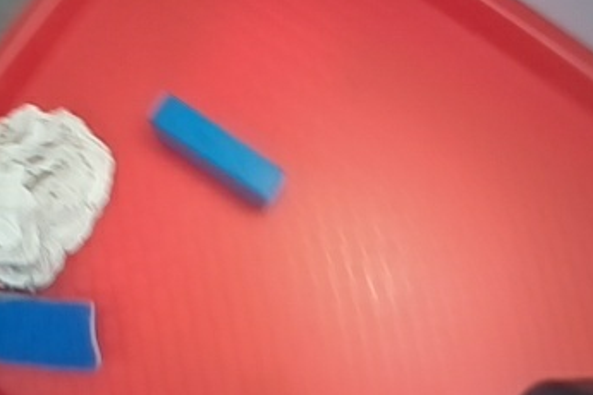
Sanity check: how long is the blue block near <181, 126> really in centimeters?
~6.0 centimeters

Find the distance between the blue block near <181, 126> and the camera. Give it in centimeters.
~22.9 centimeters

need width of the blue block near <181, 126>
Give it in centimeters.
~1.7 centimeters

